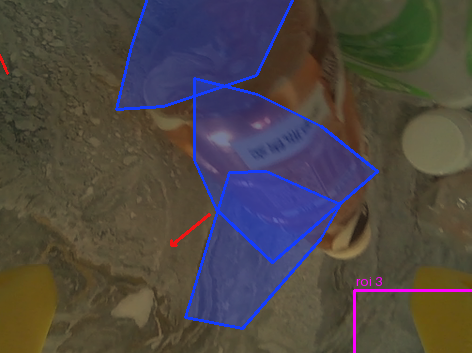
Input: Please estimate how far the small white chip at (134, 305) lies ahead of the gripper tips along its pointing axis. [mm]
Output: 48 millimeters more.
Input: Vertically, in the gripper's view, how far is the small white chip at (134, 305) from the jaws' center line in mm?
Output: 64 millimeters down relative to the gripper axis.
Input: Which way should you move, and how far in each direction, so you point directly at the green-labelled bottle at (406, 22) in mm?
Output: About 60 millimeters to the right and 56 millimeters up.
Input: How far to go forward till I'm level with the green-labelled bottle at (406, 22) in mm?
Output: 61 millimeters ahead.
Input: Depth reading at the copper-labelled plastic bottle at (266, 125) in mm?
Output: Around 92 millimeters.
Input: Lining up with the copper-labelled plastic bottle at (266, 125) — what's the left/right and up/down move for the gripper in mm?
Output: 9 millimeters to the right and 36 millimeters up in the gripper's frame.
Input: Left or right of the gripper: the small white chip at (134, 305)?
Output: Looks like left.
